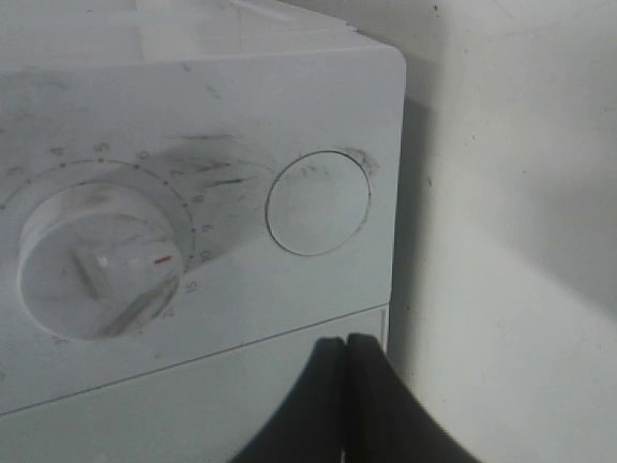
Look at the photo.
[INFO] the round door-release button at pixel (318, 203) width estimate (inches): 1.4
